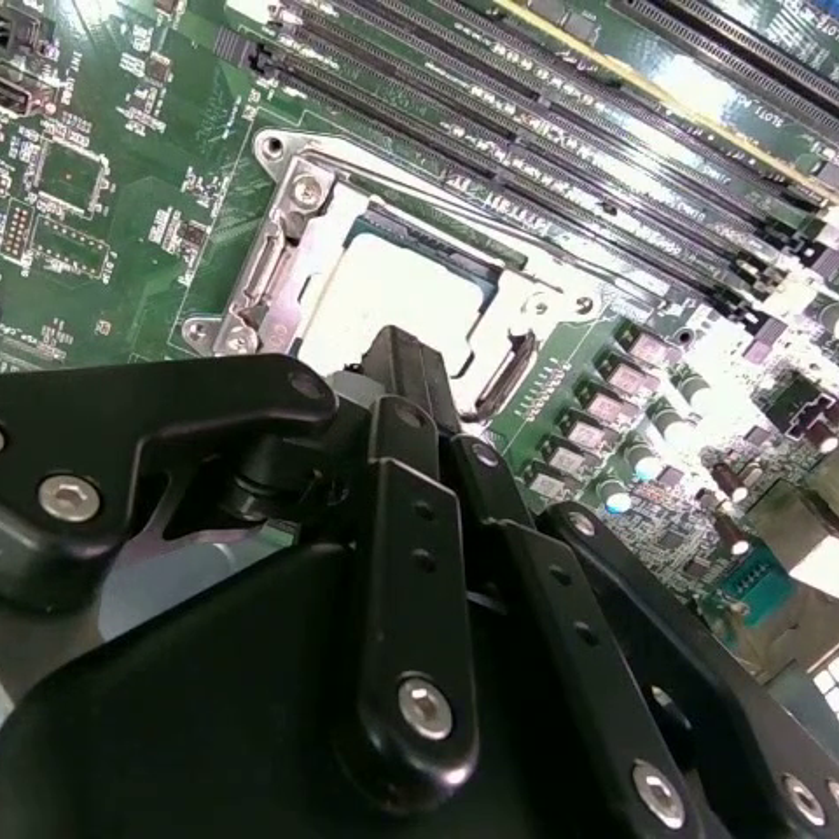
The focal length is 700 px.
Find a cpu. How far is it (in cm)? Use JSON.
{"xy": [381, 296], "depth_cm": 18.5}
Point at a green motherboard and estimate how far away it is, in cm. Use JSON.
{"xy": [107, 158], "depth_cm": 17.8}
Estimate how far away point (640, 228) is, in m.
0.180
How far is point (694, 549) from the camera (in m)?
0.235
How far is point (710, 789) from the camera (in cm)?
8.3
